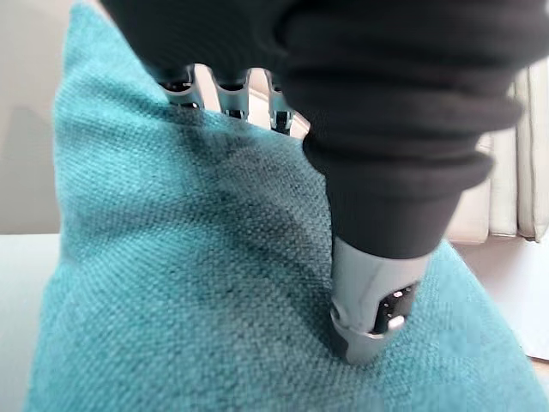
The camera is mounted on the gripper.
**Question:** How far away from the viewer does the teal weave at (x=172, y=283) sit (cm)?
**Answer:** Estimated at 8.1 centimetres.

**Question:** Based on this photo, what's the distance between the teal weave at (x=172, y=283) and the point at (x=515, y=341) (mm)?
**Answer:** ~162 millimetres

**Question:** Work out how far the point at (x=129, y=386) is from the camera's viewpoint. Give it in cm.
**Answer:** The camera is 6.7 centimetres from the point at (x=129, y=386).

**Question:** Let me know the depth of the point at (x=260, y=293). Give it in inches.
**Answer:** 3.5 inches from the camera.

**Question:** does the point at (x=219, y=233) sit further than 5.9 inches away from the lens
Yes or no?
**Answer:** no

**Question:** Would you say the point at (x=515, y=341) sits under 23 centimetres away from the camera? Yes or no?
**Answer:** yes

